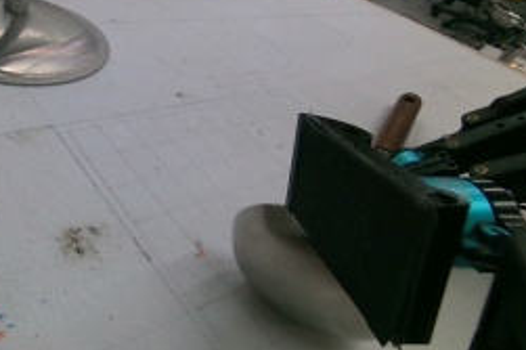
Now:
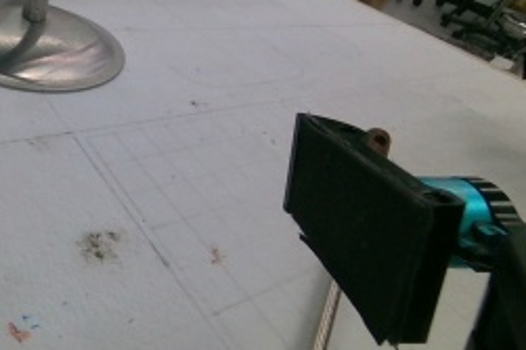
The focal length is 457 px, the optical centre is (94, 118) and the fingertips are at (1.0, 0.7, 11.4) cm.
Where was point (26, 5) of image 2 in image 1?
out of view
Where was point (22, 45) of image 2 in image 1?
[4, 38]
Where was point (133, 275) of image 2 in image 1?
[114, 271]
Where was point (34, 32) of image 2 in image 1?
[16, 25]
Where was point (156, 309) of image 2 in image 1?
[137, 305]
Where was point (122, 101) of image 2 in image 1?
[106, 93]
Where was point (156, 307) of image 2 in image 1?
[137, 303]
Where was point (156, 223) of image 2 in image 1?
[138, 217]
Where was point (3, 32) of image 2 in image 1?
out of view
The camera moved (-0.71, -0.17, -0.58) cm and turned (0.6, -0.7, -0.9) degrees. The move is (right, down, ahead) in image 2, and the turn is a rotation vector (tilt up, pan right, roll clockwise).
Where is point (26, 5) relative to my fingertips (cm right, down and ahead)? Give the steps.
Match in image 1: out of view, so can't triangulate
Estimated depth ≈ 33.6 cm
Right of the camera = (x − centre x) × depth ÷ focal length = (26 − 94) × 33.6 ÷ 457 = -5.0 cm
Down from the camera = (y − centre y) × depth ÷ focal length = (5 − 118) × 33.6 ÷ 457 = -8.3 cm
Offset = (right, down, depth) − fingertips = (-5.0, -8.3, 33.6) − (1.0, 0.7, 11.4) = (-6.0, -9.0, 22.2) cm
Is that point where the fingertips would close? no
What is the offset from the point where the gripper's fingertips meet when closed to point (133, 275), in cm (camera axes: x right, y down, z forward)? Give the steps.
Match in image 1: (114, 271)
Lens distortion: small
With the camera's turn undone = (114, 271) rotated by (-0.6, 0.7, 0.9) degrees = (117, 277)
Shift in x = 117 − 133 = -16 px
Pixels from centre = 117 − 94 = 23 px
Depth = (focal length × move right − pixels from centre × move ahead) ÷ shift = (457 × (-0.71) − 23 × (-0.58)) ÷ (-16) = (-324.47 − (-13.34)) ÷ (-16) = -311.13 ÷ (-16) = 19.4 cm
Right of the camera = (x − centre x) × depth ÷ focal length = (133 − 94) × 19.4 ÷ 457 = 1.7 cm
Down from the camera = (y − centre y) × depth ÷ focal length = (275 − 118) × 19.4 ÷ 457 = 6.7 cm
Offset = (right, down, depth) − fingertips = (1.7, 6.7, 19.4) − (1.0, 0.7, 11.4) = (0.7, 6.0, 8.0) cm
Is that point where the fingertips would close? no
